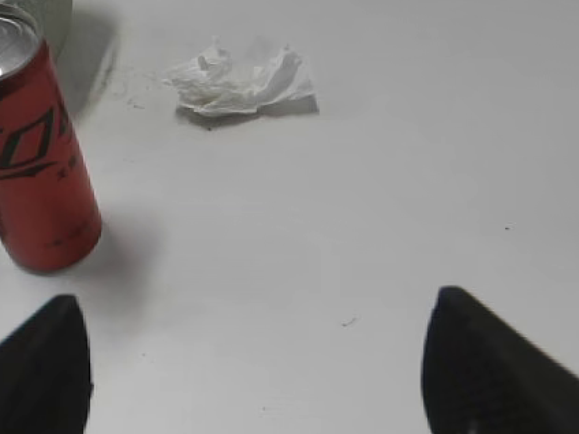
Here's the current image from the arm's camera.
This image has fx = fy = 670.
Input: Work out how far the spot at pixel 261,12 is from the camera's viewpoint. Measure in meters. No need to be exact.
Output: The depth is 0.53 meters.
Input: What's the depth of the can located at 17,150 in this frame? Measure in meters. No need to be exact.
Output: About 0.30 meters from the camera.
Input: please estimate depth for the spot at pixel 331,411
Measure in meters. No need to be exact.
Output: 0.33 meters, roughly.
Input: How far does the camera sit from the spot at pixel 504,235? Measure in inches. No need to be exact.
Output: The spot at pixel 504,235 sits about 16 inches away.
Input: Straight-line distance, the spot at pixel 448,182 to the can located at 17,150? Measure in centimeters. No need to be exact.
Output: About 26 centimeters, straight-line.
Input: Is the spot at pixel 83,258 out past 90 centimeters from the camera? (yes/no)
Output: no
